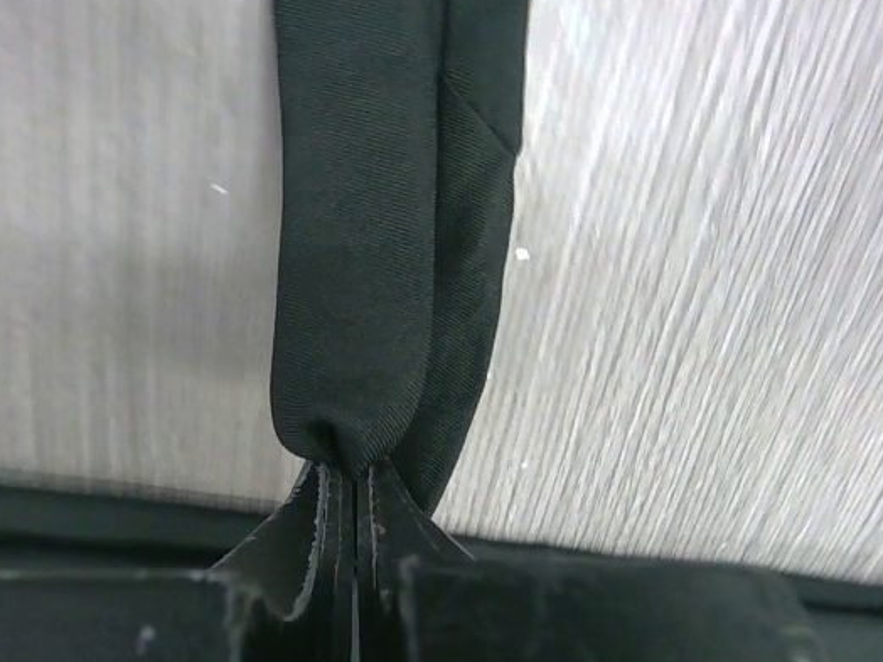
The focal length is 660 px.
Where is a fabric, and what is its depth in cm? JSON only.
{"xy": [401, 68], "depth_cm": 14.6}
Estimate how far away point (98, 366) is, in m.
0.18
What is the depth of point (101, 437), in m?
0.19
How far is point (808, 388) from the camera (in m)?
0.19
